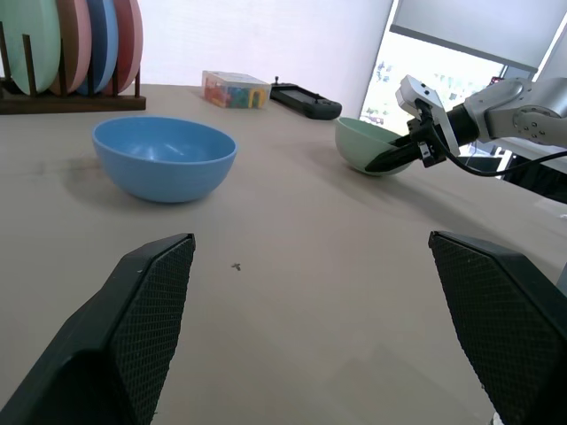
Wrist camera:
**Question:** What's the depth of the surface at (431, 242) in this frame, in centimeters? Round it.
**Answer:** 11

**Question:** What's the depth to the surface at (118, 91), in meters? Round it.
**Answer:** 0.56

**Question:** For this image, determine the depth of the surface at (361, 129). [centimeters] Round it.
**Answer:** 55

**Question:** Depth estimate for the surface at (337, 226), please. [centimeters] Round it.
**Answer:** 35

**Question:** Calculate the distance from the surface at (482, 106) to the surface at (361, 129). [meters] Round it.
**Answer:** 0.17

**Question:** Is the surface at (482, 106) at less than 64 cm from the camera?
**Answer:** yes

